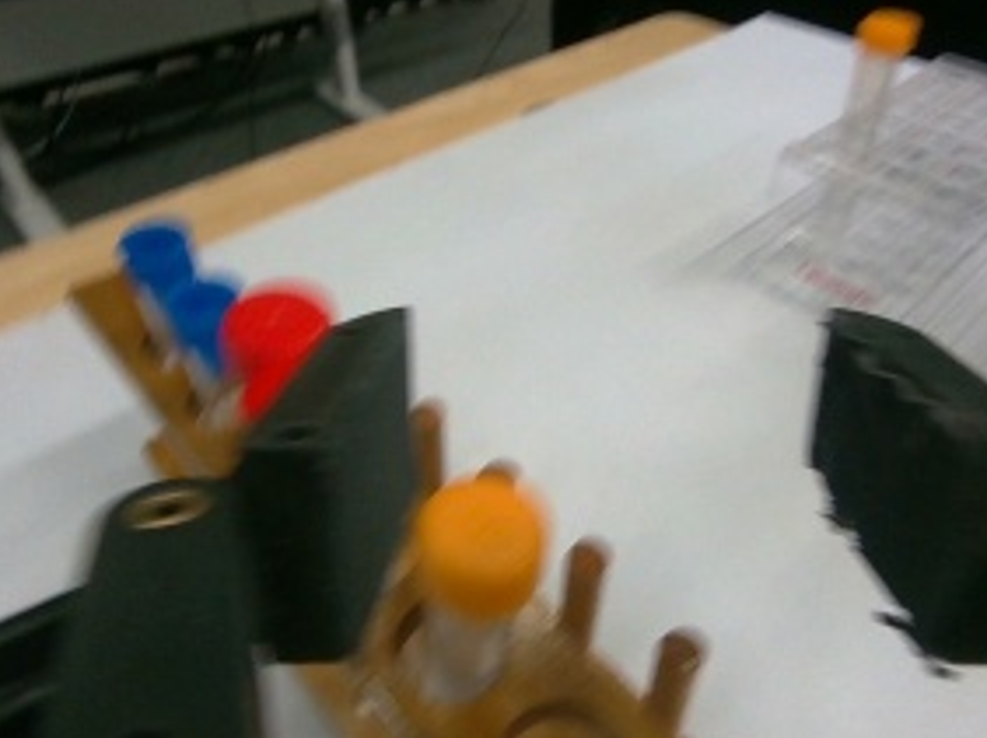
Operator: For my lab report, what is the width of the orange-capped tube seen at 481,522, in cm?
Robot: 1.7
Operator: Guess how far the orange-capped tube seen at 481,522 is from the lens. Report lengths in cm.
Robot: 11.9
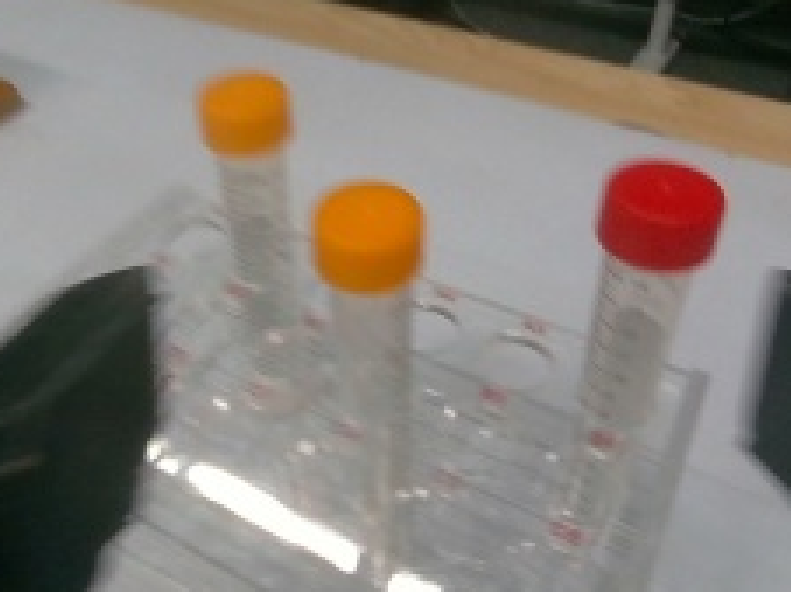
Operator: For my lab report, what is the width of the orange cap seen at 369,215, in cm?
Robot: 1.8
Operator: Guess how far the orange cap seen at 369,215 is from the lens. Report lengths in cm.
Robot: 13.6
